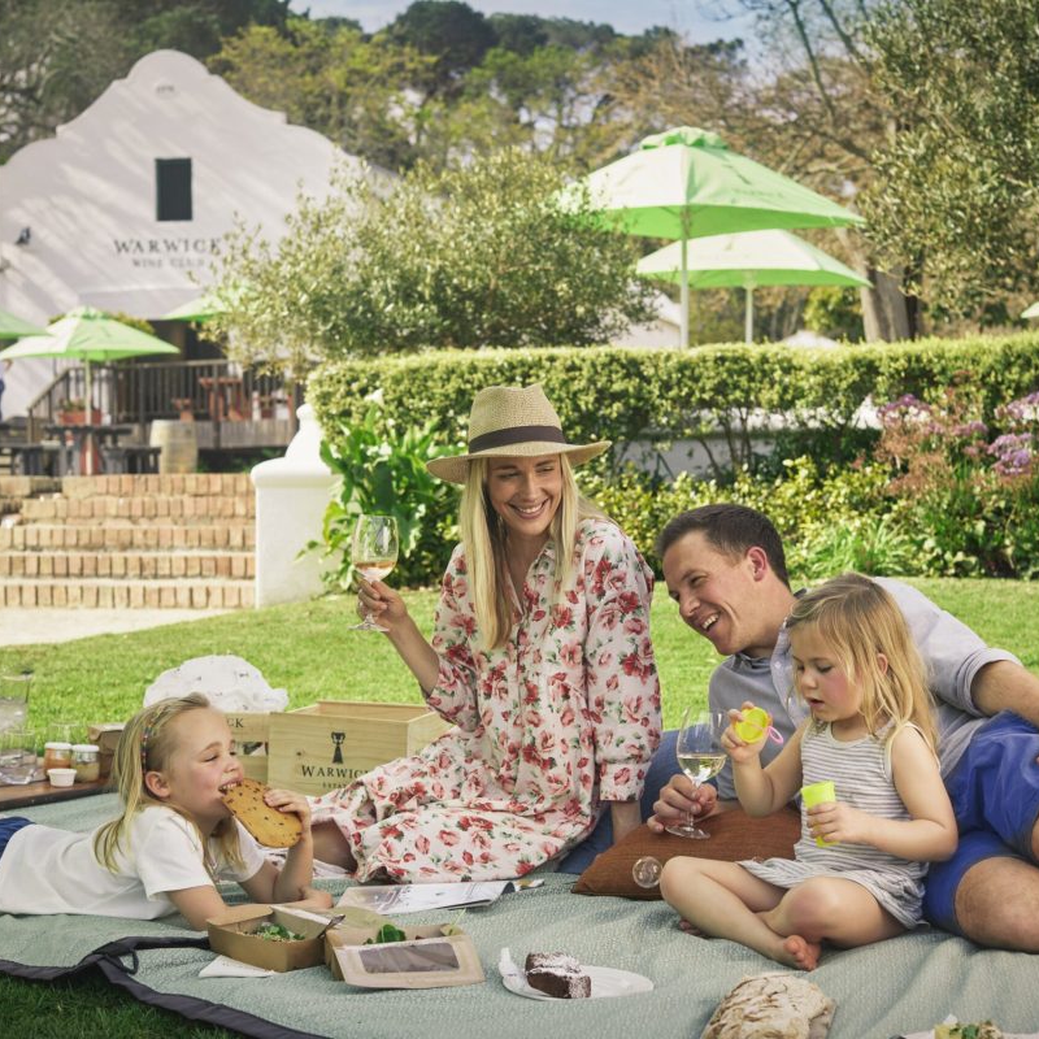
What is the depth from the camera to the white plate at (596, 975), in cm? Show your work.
Opposite edges: (496, 963), (653, 989)
True size parallel to the image plane ≈ 39.1 cm
Size in pixels = √((653 - 496)² + (989 - 963)²) = 159 px
Focal length ≈ 1610 px
Distance from the camera = focal length × true size / size in pixels = 1610 × 39.1 / 159 = 395.9 cm
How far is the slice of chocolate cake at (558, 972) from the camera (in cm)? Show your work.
Opposite edges: (524, 976), (590, 976)
True size parallel to the image plane ≈ 16.0 cm
Size in pixels = 590 - 524 = 66 px
Distance from the camera = focal length × true size / size in pixels = 1610 × 16.0 / 66 = 390.3 cm
